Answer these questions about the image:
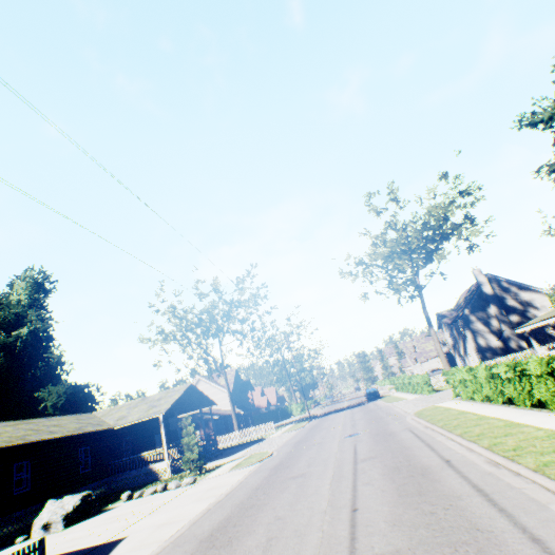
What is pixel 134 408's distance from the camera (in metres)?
28.9

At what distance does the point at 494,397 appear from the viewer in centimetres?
1619

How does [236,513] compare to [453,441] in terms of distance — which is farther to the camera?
[453,441]

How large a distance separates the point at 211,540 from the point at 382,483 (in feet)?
15.6

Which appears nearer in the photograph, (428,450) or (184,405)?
(428,450)

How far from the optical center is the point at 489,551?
4942mm

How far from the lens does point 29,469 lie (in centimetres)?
1948

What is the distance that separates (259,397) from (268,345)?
12.9 m

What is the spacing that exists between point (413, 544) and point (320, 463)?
30.4 ft

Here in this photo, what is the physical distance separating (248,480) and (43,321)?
40526 millimetres

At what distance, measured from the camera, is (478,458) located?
30.6 ft

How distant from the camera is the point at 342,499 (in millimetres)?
8902

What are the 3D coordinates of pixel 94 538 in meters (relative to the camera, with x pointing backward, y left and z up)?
(-12.13, 6.76, -9.64)

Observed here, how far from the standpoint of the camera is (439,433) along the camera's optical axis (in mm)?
13931

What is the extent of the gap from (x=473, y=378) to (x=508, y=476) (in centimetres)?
1214

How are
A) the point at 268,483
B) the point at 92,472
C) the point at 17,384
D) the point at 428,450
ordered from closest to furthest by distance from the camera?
the point at 428,450, the point at 268,483, the point at 92,472, the point at 17,384

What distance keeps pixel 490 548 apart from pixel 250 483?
1107 cm

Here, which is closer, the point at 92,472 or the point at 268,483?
the point at 268,483

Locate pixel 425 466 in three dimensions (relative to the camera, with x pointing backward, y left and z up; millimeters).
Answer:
(-9827, -4248, -5479)

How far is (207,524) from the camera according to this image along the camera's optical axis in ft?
32.5

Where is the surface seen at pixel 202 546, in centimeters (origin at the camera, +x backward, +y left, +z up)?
(-826, 189, -668)

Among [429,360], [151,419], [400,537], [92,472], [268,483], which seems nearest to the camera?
[400,537]

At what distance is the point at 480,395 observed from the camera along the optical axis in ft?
60.7
